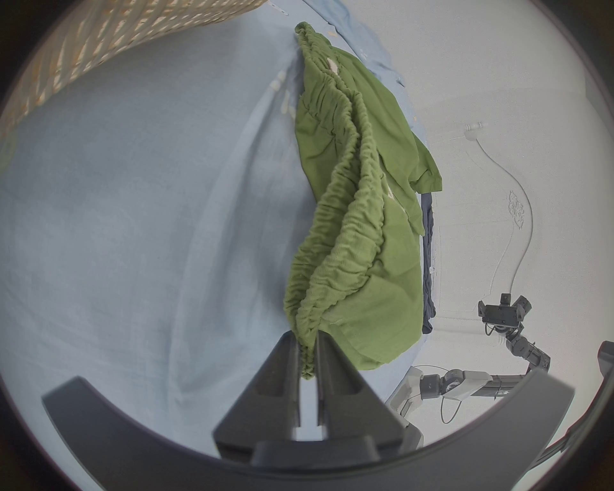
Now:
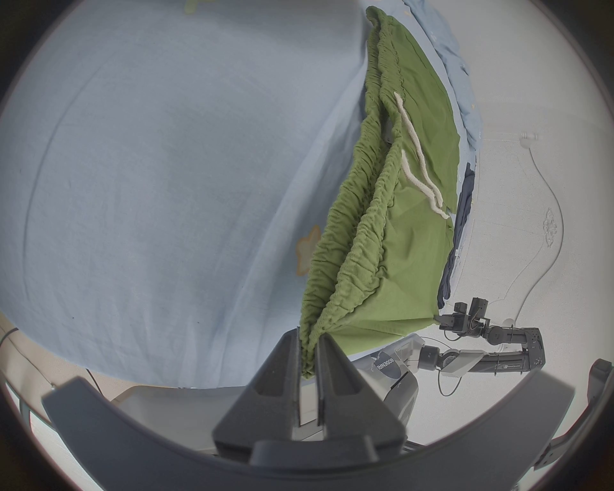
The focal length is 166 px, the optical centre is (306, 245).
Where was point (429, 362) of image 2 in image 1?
[432, 392]
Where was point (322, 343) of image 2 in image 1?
on the gripper
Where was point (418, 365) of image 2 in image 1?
[421, 398]
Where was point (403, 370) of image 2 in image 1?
[402, 426]
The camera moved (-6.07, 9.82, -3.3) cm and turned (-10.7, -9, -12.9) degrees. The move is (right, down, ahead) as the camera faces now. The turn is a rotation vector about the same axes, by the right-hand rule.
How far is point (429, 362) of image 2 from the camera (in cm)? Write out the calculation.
Match in image 1: (432, 392)
Lens distortion: too large to triangulate
Estimated depth ≈ 38.8 cm
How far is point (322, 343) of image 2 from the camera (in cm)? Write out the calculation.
Match in image 1: it moves with the camera, so can't triangulate
Estimated depth ≈ 7.4 cm
